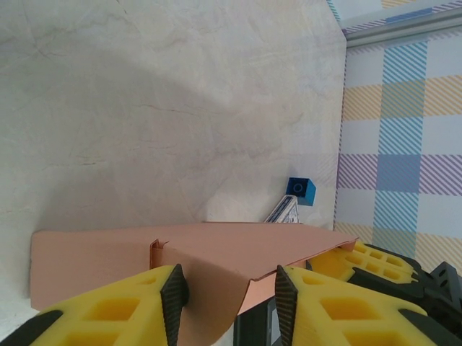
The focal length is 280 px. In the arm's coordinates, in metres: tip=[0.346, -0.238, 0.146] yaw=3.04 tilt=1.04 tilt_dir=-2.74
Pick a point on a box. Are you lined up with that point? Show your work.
Box: pixel (107, 256)
Spot straight below the gripper: (223, 279)
Error right in the picture ≈ -0.003 m
Error up in the picture ≈ -0.001 m
Picture right, in the arm's axes = (cos(yaw), sin(yaw)) = (cos(3.04), sin(3.04)) = (-0.995, 0.101)
Picture up, in the arm's axes = (-sin(yaw), cos(yaw)) = (-0.101, -0.995)
Move = error right · picture right + error up · picture up = -0.003 · (-0.995, 0.101) + (-0.001) · (-0.101, -0.995) = (0.003, 0.001) m
Target = tip + move = (0.346, -0.238) + (0.003, 0.001) = (0.349, -0.237) m
Length of the move = √(0.003² + 0.001²) = 0.003 m
Lined up (within 0.02 m)? 0.003 < 0.02, so yes
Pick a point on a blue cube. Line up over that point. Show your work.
Blue cube: pixel (300, 189)
Spot straight below the gripper: (223, 279)
Error right in the picture ≈ 0.340 m
Error up in the picture ≈ 0.002 m
Picture right, in the arm's axes = (cos(yaw), sin(yaw)) = (cos(3.04), sin(3.04)) = (-0.995, 0.101)
Picture up, in the arm's axes = (-sin(yaw), cos(yaw)) = (-0.101, -0.995)
Move = error right · picture right + error up · picture up = 0.340 · (-0.995, 0.101) + 0.002 · (-0.101, -0.995) = (-0.339, 0.032) m
Target = tip + move = (0.346, -0.238) + (-0.339, 0.032) = (0.007, -0.206) m
Length of the move = √((-0.339)² + 0.032²) = 0.341 m
Lined up before moving (within 0.02 m)? 0.341 ≥ 0.02, so no
